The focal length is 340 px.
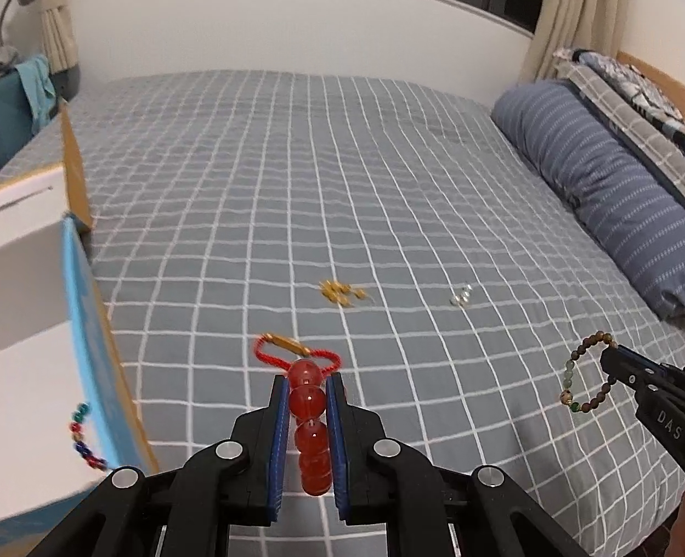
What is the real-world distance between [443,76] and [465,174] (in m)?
0.601

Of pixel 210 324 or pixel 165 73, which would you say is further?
pixel 165 73

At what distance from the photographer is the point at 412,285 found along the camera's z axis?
395 mm

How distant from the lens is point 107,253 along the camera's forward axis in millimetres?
348

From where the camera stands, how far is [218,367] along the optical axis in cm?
26.9

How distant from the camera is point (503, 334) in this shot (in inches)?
14.16

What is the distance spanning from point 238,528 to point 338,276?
10.89 inches

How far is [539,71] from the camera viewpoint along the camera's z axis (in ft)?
2.983

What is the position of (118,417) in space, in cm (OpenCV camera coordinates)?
(-13.1, 8.1, 15.5)

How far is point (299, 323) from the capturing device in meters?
0.323

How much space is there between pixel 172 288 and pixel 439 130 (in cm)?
85.4

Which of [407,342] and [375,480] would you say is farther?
[407,342]

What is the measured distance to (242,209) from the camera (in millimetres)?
456

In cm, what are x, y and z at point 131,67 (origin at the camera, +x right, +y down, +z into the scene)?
(-69.1, -75.5, 82.4)

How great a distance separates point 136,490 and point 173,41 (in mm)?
1230

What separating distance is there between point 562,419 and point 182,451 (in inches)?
14.71

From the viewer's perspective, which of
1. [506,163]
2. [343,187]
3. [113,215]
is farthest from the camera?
[506,163]

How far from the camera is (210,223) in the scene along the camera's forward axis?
423mm

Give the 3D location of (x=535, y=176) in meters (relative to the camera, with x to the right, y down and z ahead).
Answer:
(0.562, -0.302, 0.834)

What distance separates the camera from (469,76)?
1035 mm

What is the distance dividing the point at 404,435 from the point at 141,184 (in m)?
0.542

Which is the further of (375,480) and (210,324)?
(210,324)

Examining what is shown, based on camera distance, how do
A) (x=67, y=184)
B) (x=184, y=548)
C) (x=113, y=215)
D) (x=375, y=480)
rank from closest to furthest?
(x=184, y=548) → (x=375, y=480) → (x=67, y=184) → (x=113, y=215)
